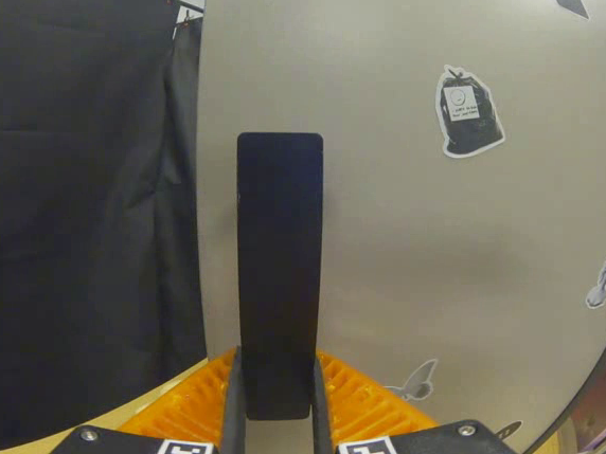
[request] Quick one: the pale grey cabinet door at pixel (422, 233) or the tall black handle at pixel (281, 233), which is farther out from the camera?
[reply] The pale grey cabinet door is further away.
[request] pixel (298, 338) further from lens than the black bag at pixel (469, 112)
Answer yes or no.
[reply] No.
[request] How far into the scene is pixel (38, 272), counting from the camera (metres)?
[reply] It's about 0.607 metres away.
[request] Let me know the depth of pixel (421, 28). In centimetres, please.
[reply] It's 14.4 centimetres away.
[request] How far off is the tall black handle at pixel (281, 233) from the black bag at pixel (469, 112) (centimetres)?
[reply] About 11.5 centimetres apart.
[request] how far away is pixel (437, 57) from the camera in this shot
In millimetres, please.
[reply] It's 146 millimetres away.
